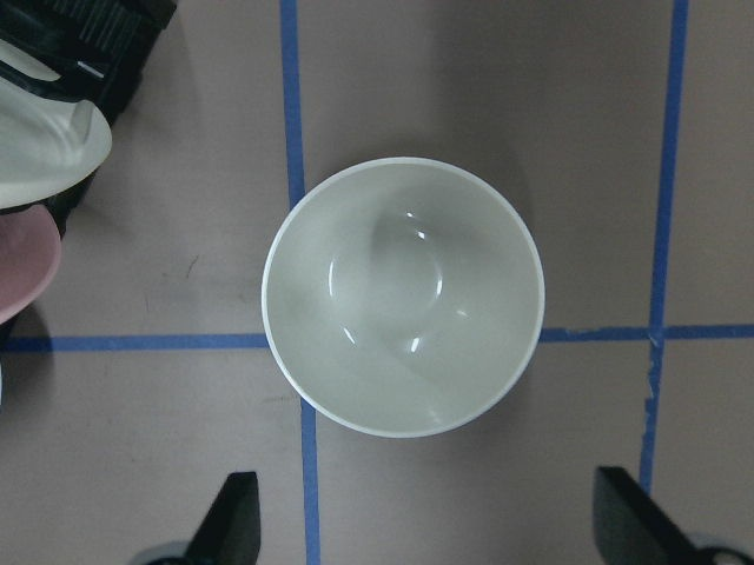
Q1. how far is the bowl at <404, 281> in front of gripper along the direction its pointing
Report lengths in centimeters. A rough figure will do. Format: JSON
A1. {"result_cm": 21}

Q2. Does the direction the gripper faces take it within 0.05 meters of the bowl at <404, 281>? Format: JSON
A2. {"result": true}

